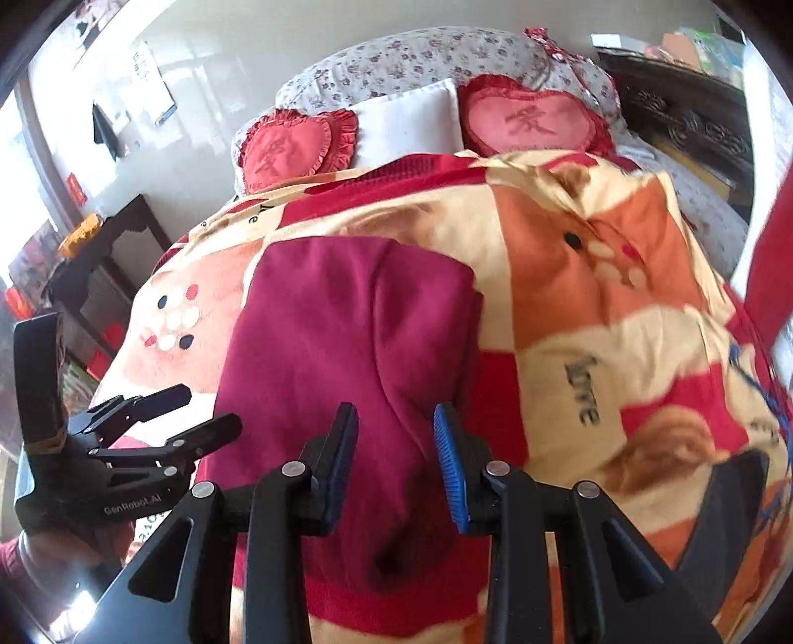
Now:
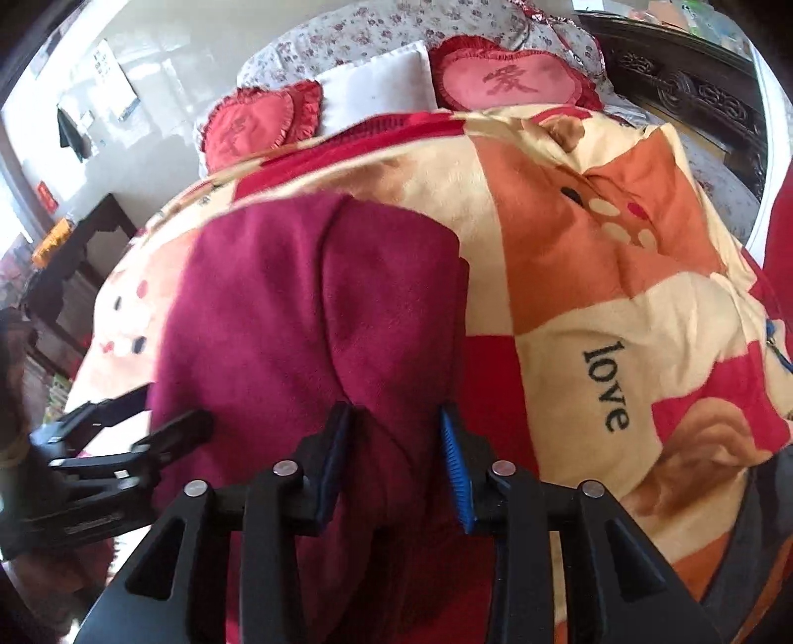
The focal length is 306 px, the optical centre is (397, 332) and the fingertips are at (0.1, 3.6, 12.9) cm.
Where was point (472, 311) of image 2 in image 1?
[483, 332]
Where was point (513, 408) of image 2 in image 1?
[509, 410]
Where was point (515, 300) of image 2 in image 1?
[517, 325]
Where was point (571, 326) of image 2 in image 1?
[558, 346]
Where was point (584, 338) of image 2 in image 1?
[567, 355]
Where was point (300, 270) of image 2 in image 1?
[357, 295]
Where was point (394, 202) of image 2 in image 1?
[428, 245]
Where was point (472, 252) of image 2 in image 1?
[486, 286]
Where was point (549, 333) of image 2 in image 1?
[541, 351]
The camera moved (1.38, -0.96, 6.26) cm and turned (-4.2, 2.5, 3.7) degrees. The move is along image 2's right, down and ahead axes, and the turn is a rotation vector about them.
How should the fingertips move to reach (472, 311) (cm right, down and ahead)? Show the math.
Match in image 1: (483, 332)
Lens distortion: small
With the camera's turn undone = (483, 332) rotated by (4.2, -2.5, -3.7) degrees = (468, 305)
Disparity in y = 305 - 311 = -6 px, too small to triangulate
Depth ≈ 18.7 cm
Right of the camera = (x - centre x) * depth / focal length = (472 - 397) * 18.7 / 306 = 4.6 cm
Down from the camera = (y - centre y) * depth / focal length = (311 - 332) * 18.7 / 306 = -1.3 cm
Offset = (right, down, depth) - fingertips = (4.6, -1.3, 18.7) - (0.1, 3.6, 12.9) = (4.5, -4.9, 5.8) cm
Would closing now pinch that exact spot? no
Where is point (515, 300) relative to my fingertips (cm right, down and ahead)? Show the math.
Match in image 1: (517, 325)
Lens distortion: too large to triangulate
Depth ≈ 18.9 cm
Right of the camera ≈ 7.7 cm
Down from the camera ≈ -2.1 cm
Offset = (right, down, depth) - fingertips = (7.7, -2.1, 18.9) - (0.1, 3.6, 12.9) = (7.6, -5.7, 6.0) cm
Would closing now pinch that exact spot? no
